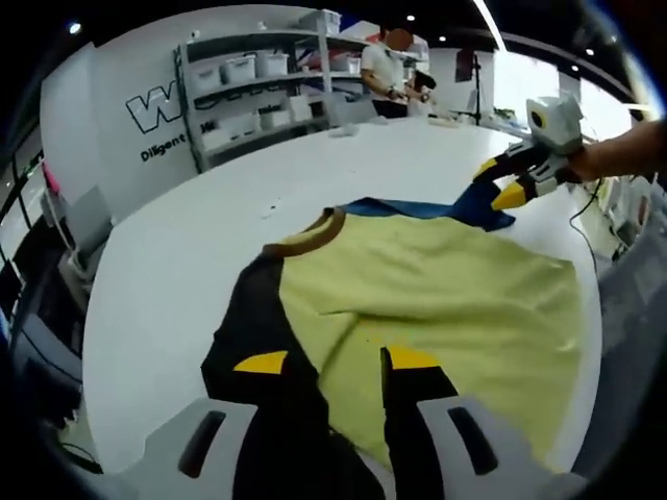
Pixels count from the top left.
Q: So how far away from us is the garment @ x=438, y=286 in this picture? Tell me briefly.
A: About 219 mm.
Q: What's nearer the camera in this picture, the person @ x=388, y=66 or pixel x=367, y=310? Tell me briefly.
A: Pixel x=367, y=310 sits closer.
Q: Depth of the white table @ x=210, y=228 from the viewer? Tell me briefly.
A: Depth: 376 mm.
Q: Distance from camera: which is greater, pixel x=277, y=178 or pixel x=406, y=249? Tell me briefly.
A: The farther one is pixel x=277, y=178.
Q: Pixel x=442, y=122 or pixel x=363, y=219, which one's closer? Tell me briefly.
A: The nearer one is pixel x=363, y=219.
